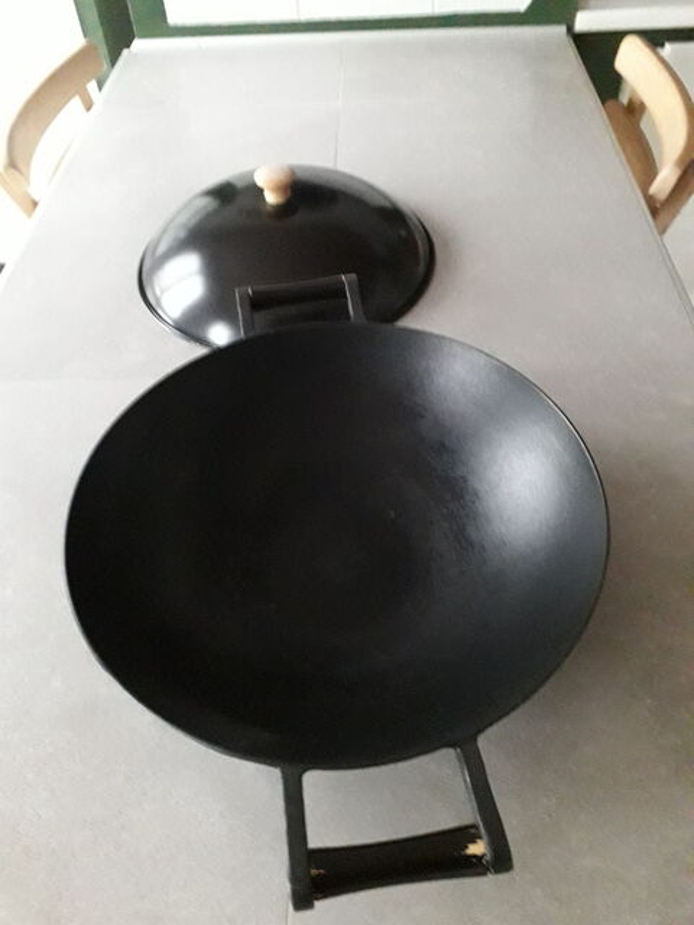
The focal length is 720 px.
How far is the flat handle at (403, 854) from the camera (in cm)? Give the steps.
Edge pixels: (285, 840), (498, 809)
Real span ≈ 10.8 cm
Apparent span = √((498 - 285)² + (840 - 809)²) = 215 px
Distance from the camera = focal length · real span / apparent span = 720 · 10.8 / 215 = 36.2 cm
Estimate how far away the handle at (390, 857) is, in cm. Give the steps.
Edge pixels: (285, 841), (495, 802)
Real span ≈ 10.7 cm
Apparent span = √((495 - 285)² + (841 - 802)²) = 214 px
Distance from the camera = focal length · real span / apparent span = 720 · 10.7 / 214 = 36.0 cm
